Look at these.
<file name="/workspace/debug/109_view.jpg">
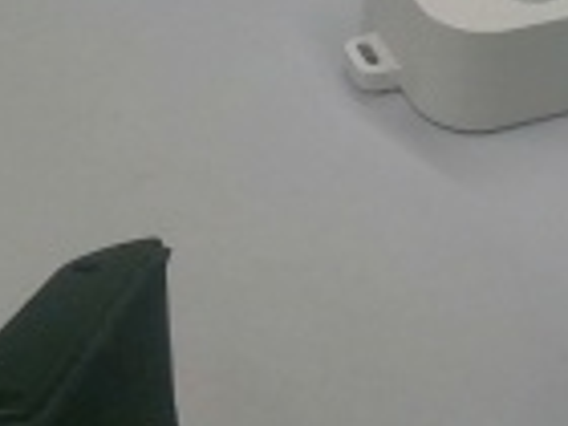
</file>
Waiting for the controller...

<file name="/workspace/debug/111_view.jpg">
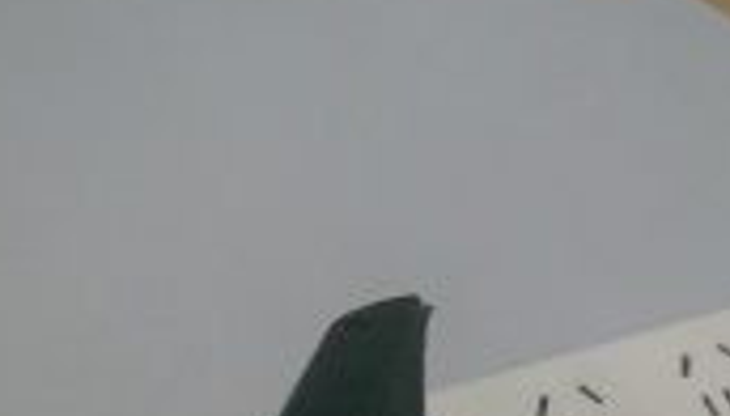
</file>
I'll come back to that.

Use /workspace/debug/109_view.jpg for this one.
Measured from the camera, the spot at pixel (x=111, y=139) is 233 millimeters away.
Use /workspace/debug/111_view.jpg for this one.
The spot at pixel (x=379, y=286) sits 307 millimeters from the camera.
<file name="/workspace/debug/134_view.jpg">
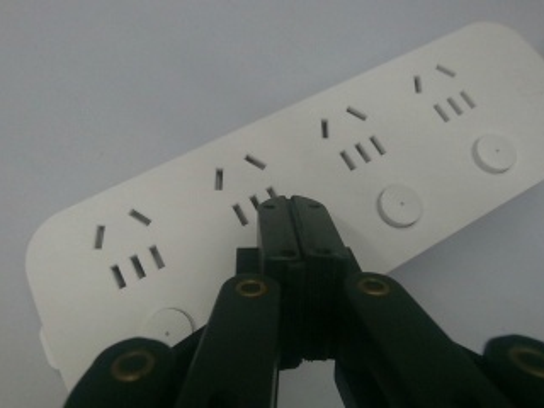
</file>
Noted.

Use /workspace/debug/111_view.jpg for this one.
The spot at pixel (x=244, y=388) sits 284 millimeters from the camera.
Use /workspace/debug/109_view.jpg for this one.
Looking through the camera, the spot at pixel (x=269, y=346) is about 183 millimeters away.
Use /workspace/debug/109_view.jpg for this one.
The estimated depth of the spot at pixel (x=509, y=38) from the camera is 209 millimeters.
